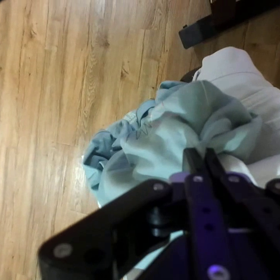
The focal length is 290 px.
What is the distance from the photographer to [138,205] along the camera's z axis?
107 mm

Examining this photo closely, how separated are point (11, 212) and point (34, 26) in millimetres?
980

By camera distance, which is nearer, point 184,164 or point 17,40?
point 184,164

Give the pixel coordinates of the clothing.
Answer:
[156, 144]

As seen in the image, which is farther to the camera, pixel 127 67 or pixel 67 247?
pixel 127 67

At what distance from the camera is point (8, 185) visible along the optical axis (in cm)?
155.8

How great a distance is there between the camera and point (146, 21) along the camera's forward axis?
49.91 inches

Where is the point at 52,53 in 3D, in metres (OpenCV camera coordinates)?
(-0.427, -0.423, 1.417)

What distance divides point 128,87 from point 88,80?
20.5 centimetres

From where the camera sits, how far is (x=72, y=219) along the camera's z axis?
1455 millimetres

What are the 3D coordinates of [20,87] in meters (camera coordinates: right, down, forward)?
(-0.614, -0.268, 1.486)

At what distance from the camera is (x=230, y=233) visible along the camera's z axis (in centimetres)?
9.4

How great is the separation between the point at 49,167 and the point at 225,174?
4.705 ft

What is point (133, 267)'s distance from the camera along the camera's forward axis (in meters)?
0.110

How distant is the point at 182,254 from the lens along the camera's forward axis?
0.279 feet

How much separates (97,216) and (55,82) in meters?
1.416

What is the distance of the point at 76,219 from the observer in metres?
1.445

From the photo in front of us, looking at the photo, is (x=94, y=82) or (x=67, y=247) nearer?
(x=67, y=247)
